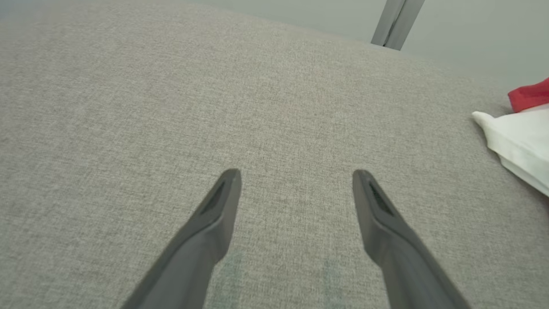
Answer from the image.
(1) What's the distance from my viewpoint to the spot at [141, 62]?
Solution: 0.236 m.
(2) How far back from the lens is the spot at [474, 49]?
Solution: 0.622 m.
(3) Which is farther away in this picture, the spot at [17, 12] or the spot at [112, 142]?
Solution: The spot at [17, 12].
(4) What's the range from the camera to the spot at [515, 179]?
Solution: 0.198 m.
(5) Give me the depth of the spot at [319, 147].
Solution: 0.193 m.
